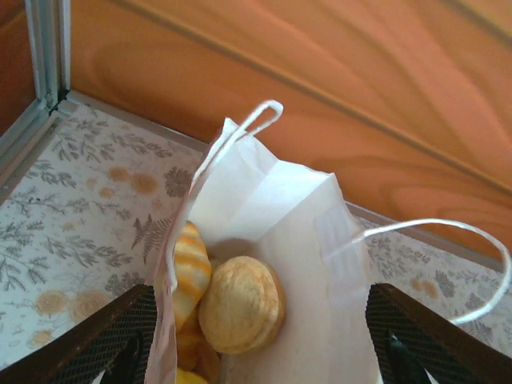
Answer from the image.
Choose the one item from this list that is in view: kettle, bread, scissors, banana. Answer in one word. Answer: Bread
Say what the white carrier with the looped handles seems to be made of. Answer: It seems to be made of paper.
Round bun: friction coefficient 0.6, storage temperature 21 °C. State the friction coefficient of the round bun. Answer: The friction coefficient of the round bun is 0.6.
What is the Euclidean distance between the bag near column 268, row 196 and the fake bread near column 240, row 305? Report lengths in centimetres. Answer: 10.6
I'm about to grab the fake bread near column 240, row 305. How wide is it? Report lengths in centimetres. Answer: 8.2
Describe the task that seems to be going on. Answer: The gripper seems to be putting bread-like items into a bag or taking them out.
